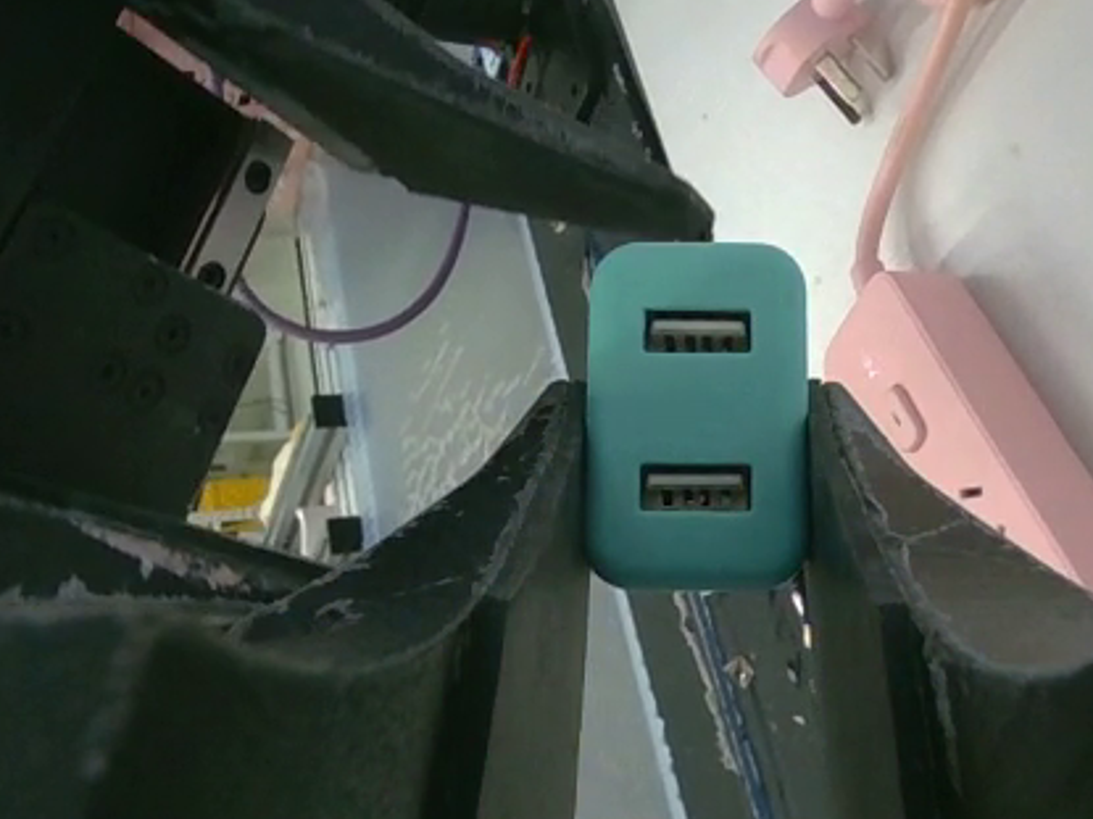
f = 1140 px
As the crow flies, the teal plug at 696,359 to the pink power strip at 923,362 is 18 cm.
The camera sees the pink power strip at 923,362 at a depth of 29 cm.
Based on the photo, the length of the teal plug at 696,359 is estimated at 4 cm.
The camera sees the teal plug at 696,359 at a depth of 13 cm.
